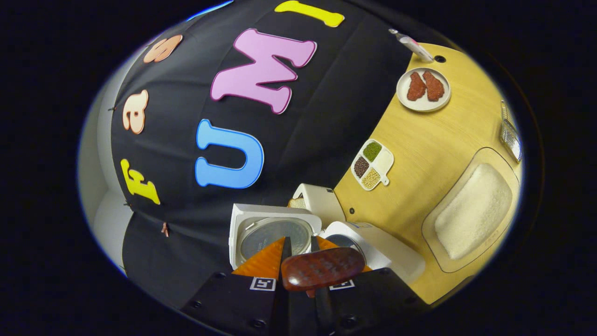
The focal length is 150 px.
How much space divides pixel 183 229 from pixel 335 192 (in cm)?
83.0

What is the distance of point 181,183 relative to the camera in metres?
0.54

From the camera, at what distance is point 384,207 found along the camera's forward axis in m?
0.39

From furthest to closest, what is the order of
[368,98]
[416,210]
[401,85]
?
1. [368,98]
2. [401,85]
3. [416,210]

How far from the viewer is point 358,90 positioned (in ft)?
1.57

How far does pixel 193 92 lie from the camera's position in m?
0.38

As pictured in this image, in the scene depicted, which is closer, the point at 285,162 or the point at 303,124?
the point at 303,124

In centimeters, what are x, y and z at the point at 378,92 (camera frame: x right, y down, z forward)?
(33.5, -38.0, 48.4)

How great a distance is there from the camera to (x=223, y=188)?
61.4 cm

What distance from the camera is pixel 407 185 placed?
1.094 feet

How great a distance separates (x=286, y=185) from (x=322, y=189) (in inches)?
6.56

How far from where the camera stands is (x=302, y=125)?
0.54 meters

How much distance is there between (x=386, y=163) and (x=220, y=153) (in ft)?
1.99

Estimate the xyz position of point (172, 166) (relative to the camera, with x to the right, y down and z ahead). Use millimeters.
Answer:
(-583, -25, 501)

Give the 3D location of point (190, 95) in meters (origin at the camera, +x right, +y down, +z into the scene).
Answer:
(-0.417, -0.330, 0.383)

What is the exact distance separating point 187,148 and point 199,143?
7.0 cm

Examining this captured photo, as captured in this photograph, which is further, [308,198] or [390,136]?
[308,198]

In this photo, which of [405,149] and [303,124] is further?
[303,124]

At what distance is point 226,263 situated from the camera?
0.69 m

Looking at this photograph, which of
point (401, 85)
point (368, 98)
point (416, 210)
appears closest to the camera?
point (416, 210)

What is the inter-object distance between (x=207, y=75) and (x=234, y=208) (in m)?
0.54

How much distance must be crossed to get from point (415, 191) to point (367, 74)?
20.46 inches

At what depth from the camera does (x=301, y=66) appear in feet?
1.34
